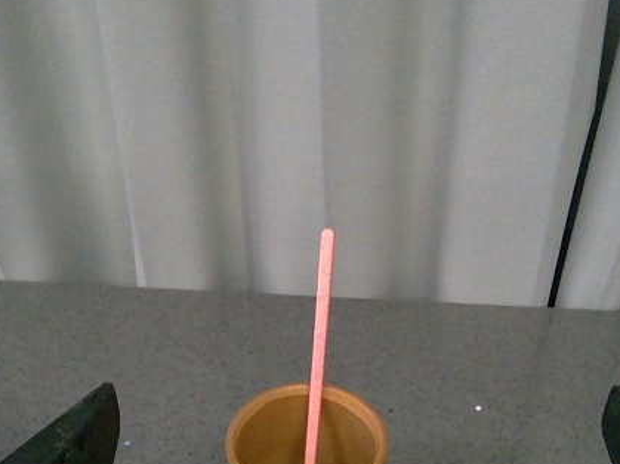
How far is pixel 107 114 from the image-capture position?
59.7cm

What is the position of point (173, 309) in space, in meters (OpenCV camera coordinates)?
(-0.146, 0.084, 0.628)

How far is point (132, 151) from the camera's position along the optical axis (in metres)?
0.584

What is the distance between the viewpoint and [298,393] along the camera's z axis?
0.308m

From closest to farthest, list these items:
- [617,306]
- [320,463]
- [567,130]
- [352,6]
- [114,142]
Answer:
[320,463]
[352,6]
[567,130]
[114,142]
[617,306]

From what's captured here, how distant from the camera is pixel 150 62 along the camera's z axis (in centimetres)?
54.3

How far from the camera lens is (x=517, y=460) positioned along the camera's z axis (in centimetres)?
43.7

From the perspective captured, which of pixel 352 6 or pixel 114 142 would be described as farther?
pixel 114 142

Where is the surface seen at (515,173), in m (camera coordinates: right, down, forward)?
(0.195, -0.055, 0.565)

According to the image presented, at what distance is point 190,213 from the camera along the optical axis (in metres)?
0.620

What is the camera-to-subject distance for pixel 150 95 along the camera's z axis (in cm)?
55.6

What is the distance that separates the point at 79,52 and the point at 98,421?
56.7 centimetres

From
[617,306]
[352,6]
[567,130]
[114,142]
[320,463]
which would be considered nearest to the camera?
[320,463]

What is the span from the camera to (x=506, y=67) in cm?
52.4

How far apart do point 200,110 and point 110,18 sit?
111mm

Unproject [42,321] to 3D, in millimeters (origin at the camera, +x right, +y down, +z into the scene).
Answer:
(-282, 94, 610)

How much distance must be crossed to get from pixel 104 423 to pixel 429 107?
52.3 cm

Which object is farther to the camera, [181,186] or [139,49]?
[181,186]

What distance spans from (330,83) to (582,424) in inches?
14.08

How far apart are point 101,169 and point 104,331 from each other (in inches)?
6.98

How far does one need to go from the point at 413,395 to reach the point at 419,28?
325mm

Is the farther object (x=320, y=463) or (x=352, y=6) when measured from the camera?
(x=352, y=6)

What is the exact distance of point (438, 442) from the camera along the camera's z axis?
45.3 cm
